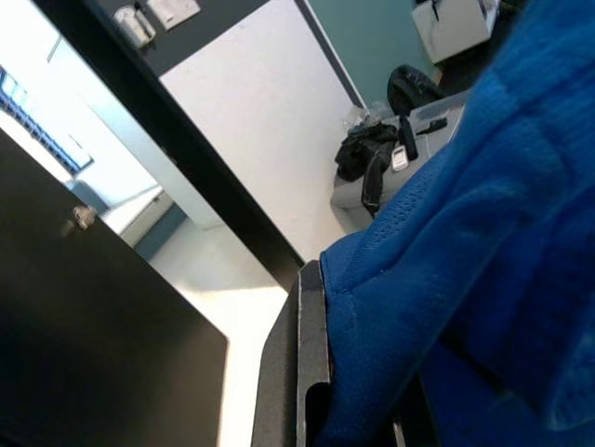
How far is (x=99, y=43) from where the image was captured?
0.880 m

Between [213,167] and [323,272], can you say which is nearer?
[323,272]

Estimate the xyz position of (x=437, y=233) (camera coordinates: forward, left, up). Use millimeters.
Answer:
(61, -22, -2)

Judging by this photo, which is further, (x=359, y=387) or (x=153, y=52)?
(x=153, y=52)

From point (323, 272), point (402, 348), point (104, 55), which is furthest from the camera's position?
point (104, 55)

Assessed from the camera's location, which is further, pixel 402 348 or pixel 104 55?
pixel 104 55

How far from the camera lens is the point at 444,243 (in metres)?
0.060

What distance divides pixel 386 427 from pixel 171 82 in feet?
3.297

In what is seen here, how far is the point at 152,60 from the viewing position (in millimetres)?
907

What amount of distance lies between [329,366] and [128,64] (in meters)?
1.000

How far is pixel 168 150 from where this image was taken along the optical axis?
101.7cm

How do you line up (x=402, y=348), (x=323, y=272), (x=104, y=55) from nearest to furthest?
(x=402, y=348), (x=323, y=272), (x=104, y=55)

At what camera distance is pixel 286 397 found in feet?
0.208

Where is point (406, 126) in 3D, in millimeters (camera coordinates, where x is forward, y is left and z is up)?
(1251, -356, 318)

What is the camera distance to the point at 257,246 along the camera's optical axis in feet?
3.744

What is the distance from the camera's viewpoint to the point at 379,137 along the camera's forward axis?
1.204 m

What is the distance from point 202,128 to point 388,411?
0.984 meters

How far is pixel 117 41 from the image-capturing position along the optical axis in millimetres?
867

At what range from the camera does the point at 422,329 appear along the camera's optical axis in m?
0.060

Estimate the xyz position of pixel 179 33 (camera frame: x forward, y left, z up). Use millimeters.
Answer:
(974, 309, 489)

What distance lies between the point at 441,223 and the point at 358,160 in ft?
3.836

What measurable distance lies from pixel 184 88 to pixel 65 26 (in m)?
0.294
